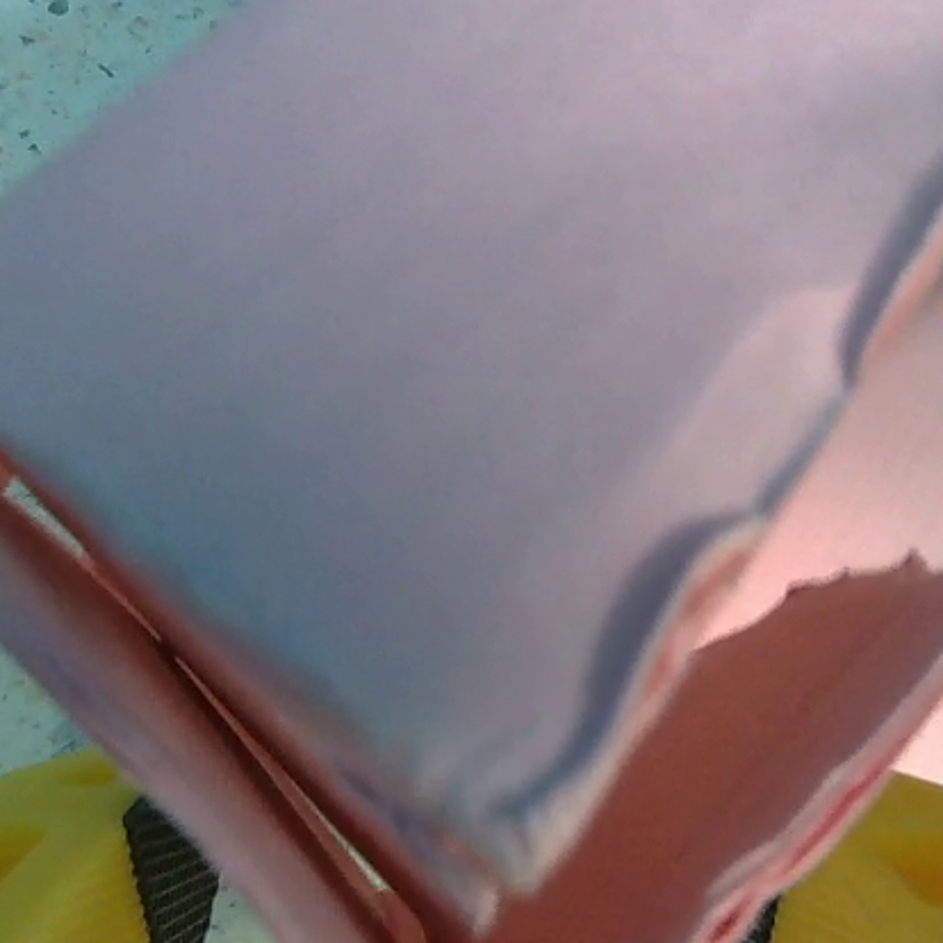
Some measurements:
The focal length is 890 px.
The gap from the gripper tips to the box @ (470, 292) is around 7.0 centimeters.
